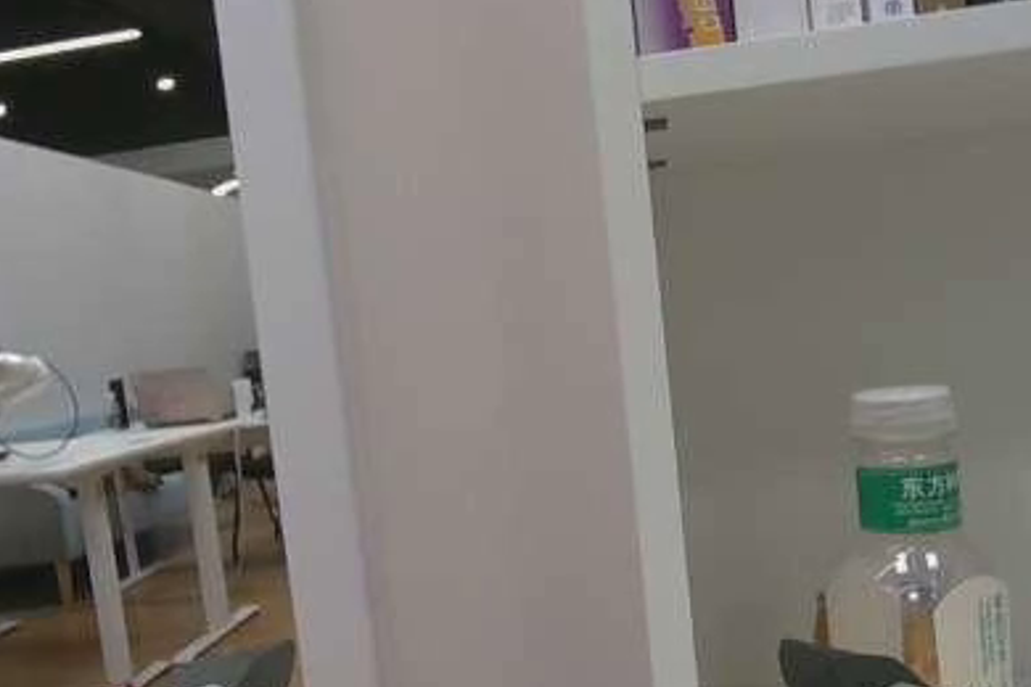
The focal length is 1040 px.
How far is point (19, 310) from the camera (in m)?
4.95
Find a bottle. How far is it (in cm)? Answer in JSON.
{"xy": [913, 593], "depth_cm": 41.4}
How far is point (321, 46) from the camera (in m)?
0.67
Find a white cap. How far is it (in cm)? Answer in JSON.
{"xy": [900, 413], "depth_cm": 41.8}
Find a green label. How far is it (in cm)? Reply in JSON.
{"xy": [900, 500], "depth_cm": 41.9}
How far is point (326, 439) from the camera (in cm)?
69.1
